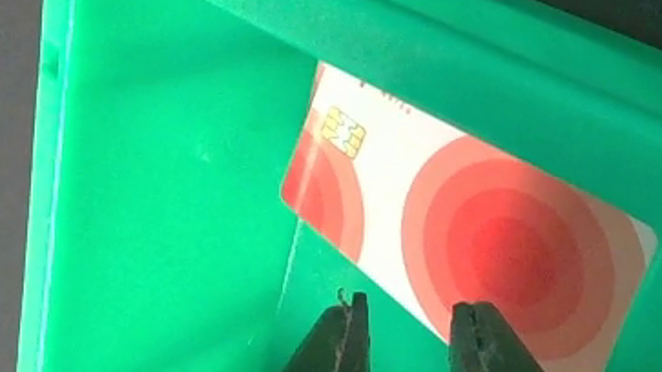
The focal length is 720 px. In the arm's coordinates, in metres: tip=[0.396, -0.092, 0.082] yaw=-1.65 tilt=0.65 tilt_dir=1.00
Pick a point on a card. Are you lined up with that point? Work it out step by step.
Card: at (440, 216)
Where the gripper would land if lowered vertically: (560, 225)
Gap right in the image ≈ -0.027 m
Gap up in the image ≈ -0.003 m
Image right, in the arm's axes = (cos(yaw), sin(yaw)) = (cos(-1.65), sin(-1.65)) = (-0.079, -0.997)
Image up, in the arm's axes = (-sin(yaw), cos(yaw)) = (0.997, -0.079)
Move = gap right · image right + gap up · image up = -0.027 · (-0.079, -0.997) + (-0.003) · (0.997, -0.079) = (-0.001, 0.027) m
Target = tip + move = (0.396, -0.092) + (-0.001, 0.027) = (0.395, -0.065) m
Length of the move = √((-0.001)² + 0.027²) = 0.027 m
Lined up (within 0.02 m)? 0.027 ≥ 0.02, so no
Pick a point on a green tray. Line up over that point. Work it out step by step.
Green tray: at (175, 281)
Where the gripper would land if lowered vertically: (560, 225)
Gap right in the image ≈ -0.089 m
Gap up in the image ≈ -0.026 m
Image right, in the arm's axes = (cos(yaw), sin(yaw)) = (cos(-1.65), sin(-1.65)) = (-0.079, -0.997)
Image up, in the arm's axes = (-sin(yaw), cos(yaw)) = (0.997, -0.079)
Move = gap right · image right + gap up · image up = -0.089 · (-0.079, -0.997) + (-0.026) · (0.997, -0.079) = (-0.019, 0.091) m
Target = tip + move = (0.396, -0.092) + (-0.019, 0.091) = (0.377, -0.001) m
Length of the move = √((-0.019)² + 0.091²) = 0.093 m
Lined up to begin with (within 0.02 m)? 0.093 ≥ 0.02, so no
